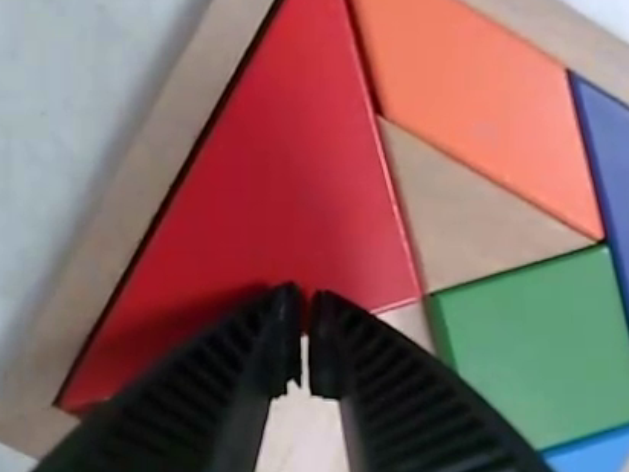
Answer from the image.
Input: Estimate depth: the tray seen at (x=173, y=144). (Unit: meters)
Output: Estimated at 0.125 m.
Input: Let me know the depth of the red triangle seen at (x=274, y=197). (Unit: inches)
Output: I'd estimate 5.0 in.
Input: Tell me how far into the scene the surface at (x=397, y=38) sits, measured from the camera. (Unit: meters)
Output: Looks like 0.124 m.
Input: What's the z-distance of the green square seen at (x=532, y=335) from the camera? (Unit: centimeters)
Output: Around 13.2 cm.
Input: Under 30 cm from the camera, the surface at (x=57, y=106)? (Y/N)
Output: Y
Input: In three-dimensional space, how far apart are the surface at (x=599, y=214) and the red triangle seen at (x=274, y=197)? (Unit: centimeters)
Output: I'd say 6.1 cm.
